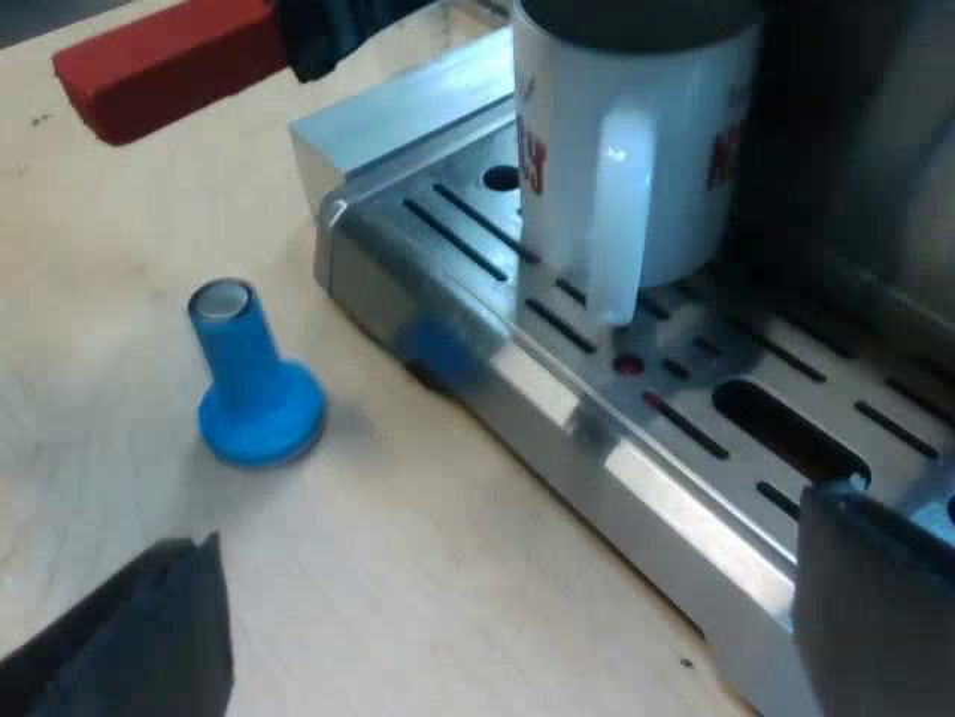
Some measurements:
Prompt: A hand reaching in from which edge of the photo is more likely to knock the white handle, right or left?
(a) right
(b) left
Response: a

Prompt: If this photo were printed as a transparency, would the white handle appear on the right or left when viewed face-up?
(a) right
(b) left
Response: a

Prompt: Pulling the blue tamper to centre it in the picture: is the leading edge its left or right side?
(a) left
(b) right
Response: b

Prompt: Would a person facing the camera see the blue tamper to the right of the mug?
(a) yes
(b) no
Response: a

Prompt: In a Cartesian frame with y pointing up over the image, would subtracting the y of the mug from the y of the blue tamper give a negative or positive number?
(a) negative
(b) positive
Response: a

Prompt: Which side of the frame should the arm head for if it wants to touch the espresso machine at (767, 377): left or right?
(a) left
(b) right
Response: b

